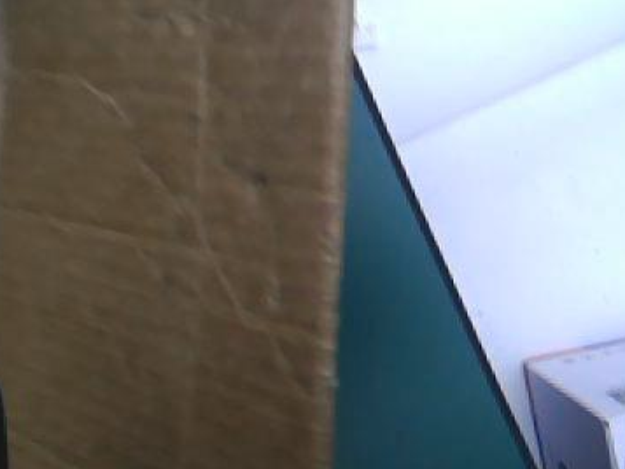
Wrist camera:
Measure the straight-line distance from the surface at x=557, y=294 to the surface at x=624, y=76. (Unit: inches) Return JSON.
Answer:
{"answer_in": 3}
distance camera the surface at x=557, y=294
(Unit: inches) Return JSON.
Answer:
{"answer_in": 10}
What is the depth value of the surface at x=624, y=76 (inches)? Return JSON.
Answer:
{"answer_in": 10}
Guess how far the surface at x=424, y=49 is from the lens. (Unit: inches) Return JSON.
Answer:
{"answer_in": 10}
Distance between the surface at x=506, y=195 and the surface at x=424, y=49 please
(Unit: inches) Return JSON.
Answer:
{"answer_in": 2}
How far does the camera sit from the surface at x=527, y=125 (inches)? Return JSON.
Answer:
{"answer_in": 10}
